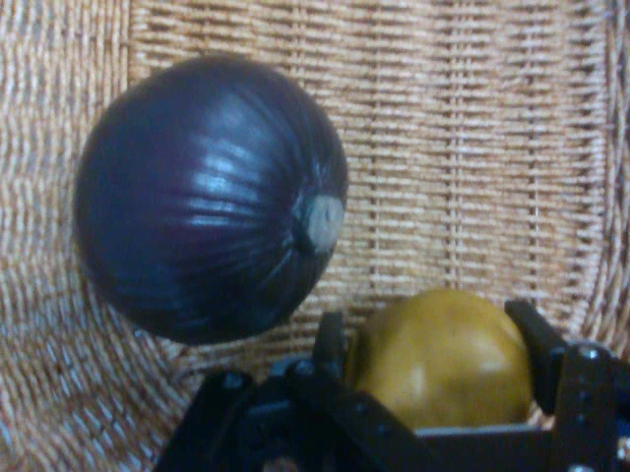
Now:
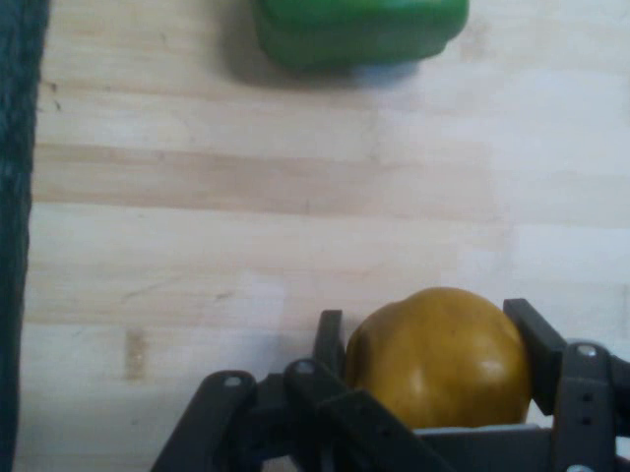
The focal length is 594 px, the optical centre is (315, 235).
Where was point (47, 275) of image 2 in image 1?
out of view
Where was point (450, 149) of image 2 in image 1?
out of view
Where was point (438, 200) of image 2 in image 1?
out of view
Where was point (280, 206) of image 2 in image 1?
out of view
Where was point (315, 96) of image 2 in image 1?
out of view
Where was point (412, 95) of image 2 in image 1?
out of view
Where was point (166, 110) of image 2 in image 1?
out of view
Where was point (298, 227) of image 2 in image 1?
out of view
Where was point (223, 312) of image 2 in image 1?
out of view
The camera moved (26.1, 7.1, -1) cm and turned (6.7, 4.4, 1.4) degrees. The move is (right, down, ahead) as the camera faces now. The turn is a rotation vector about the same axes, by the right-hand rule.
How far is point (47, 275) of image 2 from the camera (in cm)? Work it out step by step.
Match in image 1: out of view, so can't triangulate
Depth ≈ 23.2 cm
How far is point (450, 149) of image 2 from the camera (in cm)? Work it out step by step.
Match in image 1: out of view, so can't triangulate
Depth ≈ 25.7 cm
